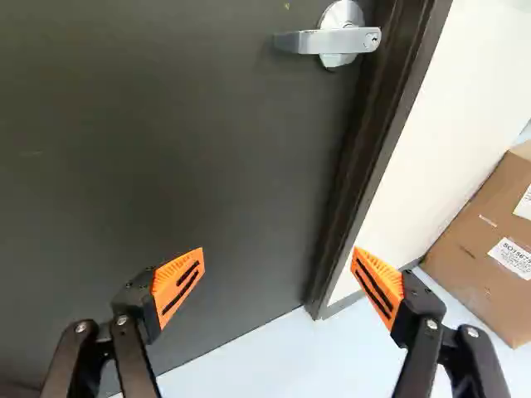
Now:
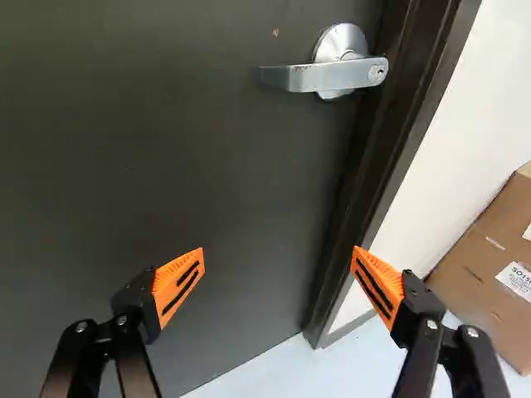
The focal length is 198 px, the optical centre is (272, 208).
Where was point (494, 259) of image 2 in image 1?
[487, 236]
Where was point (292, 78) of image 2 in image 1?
[301, 41]
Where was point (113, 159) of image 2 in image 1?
[149, 114]
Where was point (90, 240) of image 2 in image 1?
[125, 189]
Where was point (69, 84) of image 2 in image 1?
[120, 43]
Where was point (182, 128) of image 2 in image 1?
[206, 88]
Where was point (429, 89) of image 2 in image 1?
[417, 58]
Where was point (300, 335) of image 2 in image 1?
[301, 308]
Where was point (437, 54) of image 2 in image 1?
[423, 26]
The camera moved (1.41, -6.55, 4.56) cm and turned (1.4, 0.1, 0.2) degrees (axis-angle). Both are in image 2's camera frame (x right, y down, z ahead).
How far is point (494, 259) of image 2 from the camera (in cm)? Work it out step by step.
Match in image 1: (487, 236)
Lens distortion: too large to triangulate
Depth: about 76.0 cm
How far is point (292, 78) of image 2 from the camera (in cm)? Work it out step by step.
Match in image 1: (301, 41)
Lens distortion: small
Corrected for the turn = (301, 41) rotated by (-1.4, -0.1, -0.2) degrees = (300, 49)
Disparity in y = 49 - 78 = -29 px
Pixels from centre = 49 - 208 = -159 px
Depth = (focal length * move down - pixels from centre * move ahead) / disparity = (198 * (-6.55) - (-159) * 4.56) / (-29) = (-1296.9 - (-725.04)) / (-29) = -571.86 / (-29) = 19.7 cm
